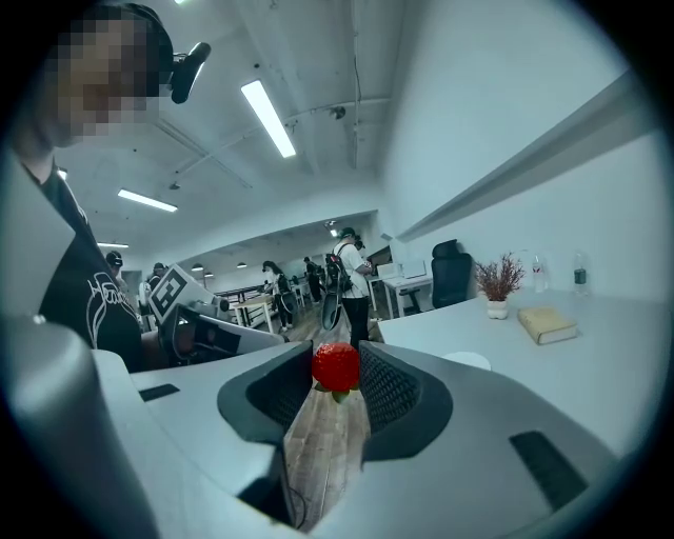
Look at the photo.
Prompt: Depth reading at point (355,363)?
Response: Around 0.10 meters

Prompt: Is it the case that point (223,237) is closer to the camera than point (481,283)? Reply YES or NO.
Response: NO

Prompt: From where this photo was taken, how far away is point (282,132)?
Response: Around 1.50 meters

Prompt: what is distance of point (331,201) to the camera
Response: Around 3.06 meters

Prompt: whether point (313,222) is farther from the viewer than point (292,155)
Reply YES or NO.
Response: YES

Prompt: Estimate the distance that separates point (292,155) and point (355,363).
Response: Around 2.58 meters

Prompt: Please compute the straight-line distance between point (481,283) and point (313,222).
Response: Around 2.96 meters

